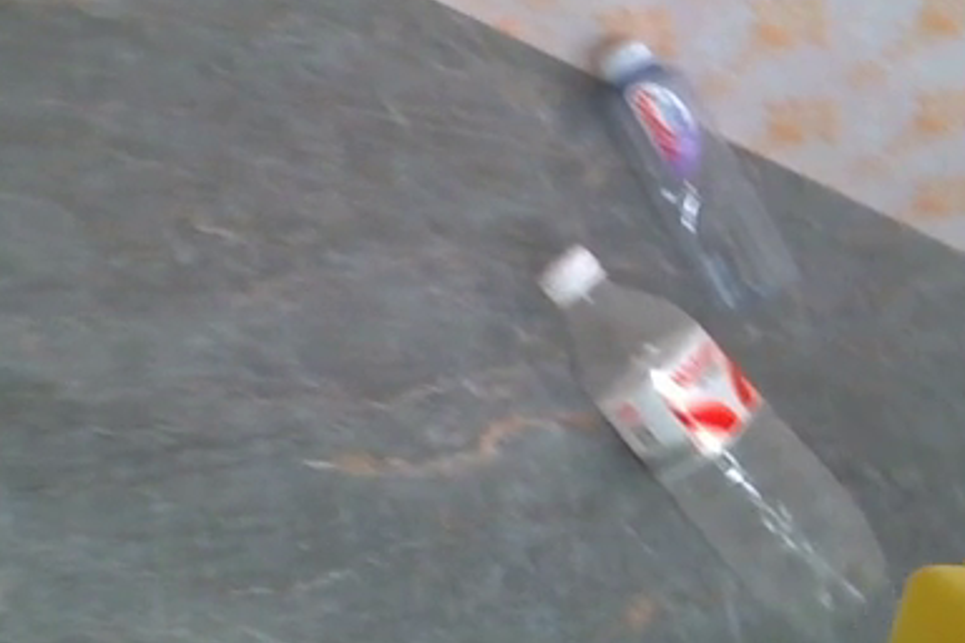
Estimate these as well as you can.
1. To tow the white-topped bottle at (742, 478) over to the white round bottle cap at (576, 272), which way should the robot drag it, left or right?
left
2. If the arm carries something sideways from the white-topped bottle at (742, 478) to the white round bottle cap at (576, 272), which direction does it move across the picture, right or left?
left
